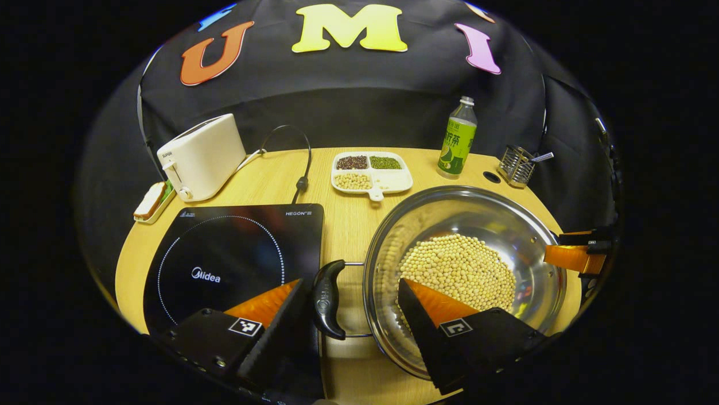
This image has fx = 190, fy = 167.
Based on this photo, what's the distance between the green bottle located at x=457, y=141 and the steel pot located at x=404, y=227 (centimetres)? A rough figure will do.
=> It comes to 24 centimeters.
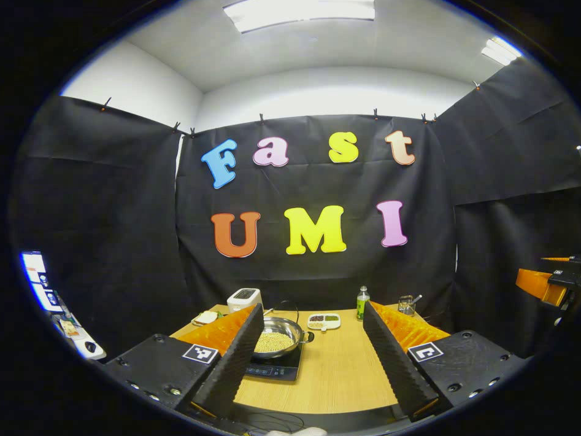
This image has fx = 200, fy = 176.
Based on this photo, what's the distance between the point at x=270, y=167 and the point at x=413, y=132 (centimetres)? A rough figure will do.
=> It comes to 100 centimeters.
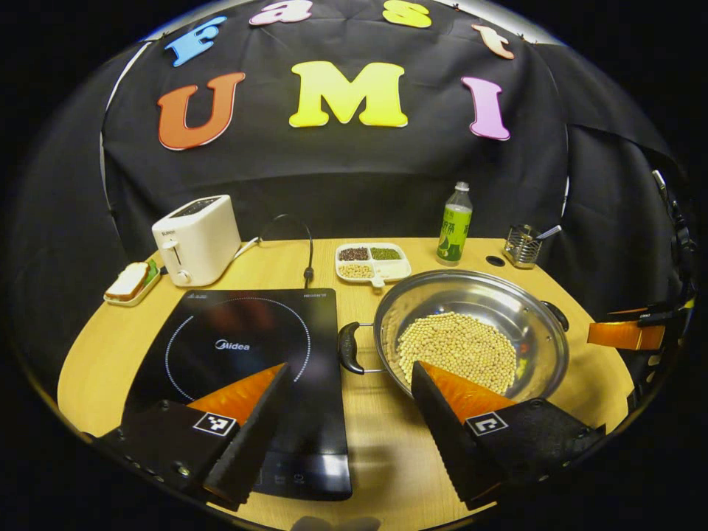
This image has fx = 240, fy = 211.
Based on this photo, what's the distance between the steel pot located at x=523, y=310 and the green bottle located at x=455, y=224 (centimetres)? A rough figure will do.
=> It comes to 23 centimeters.
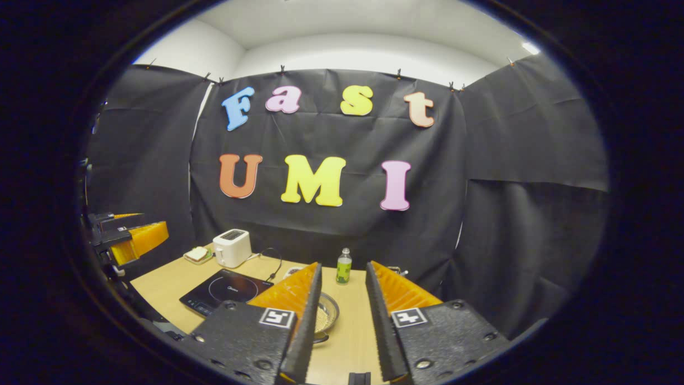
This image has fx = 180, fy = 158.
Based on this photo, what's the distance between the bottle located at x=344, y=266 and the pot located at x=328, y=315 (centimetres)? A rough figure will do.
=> It comes to 26 centimeters.
